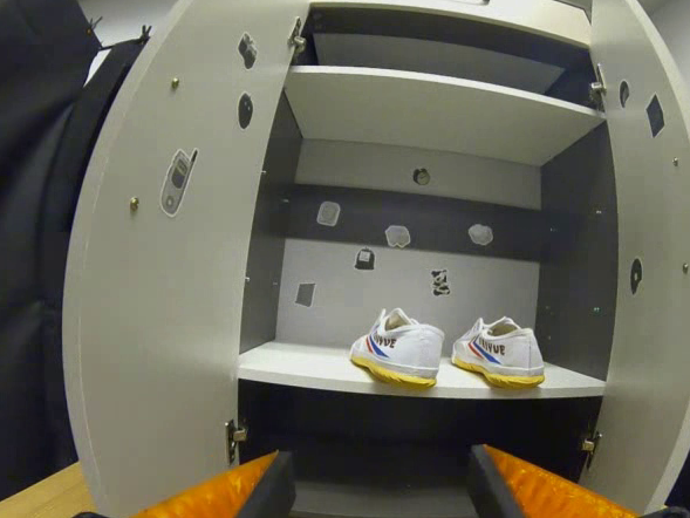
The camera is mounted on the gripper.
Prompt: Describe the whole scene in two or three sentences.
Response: An open cabinet with pale doors and dark inner sides holds a pair of white shoes with yellow soles on a white shelf. Several small stickers are stuck to the doors and the back panel. Two orange gripper fingers reach in from the bottom of the view, and dark material hangs on the left.

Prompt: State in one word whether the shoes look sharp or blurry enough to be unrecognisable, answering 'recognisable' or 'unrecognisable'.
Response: Recognisable

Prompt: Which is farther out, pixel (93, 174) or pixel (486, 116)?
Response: Pixel (486, 116)

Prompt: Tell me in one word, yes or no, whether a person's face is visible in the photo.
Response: No

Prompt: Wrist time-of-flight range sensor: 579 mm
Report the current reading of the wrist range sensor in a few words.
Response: 579 mm

